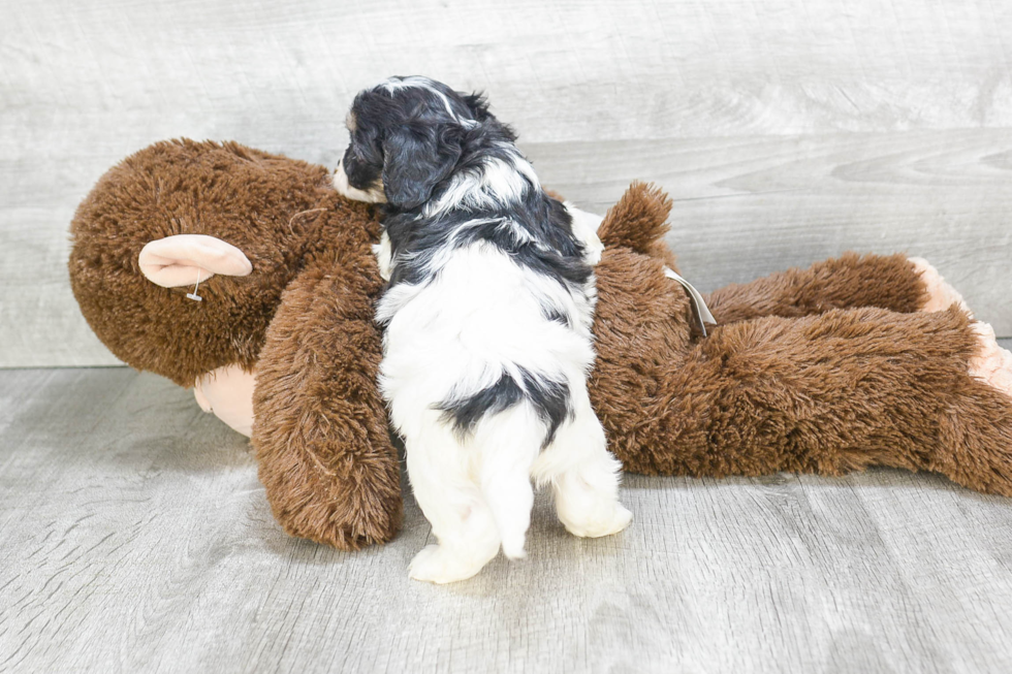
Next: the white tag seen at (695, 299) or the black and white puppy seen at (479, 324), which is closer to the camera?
The black and white puppy.

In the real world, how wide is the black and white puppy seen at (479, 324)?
~10.5 cm.

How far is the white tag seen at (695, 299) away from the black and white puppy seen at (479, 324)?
~17.4 cm.

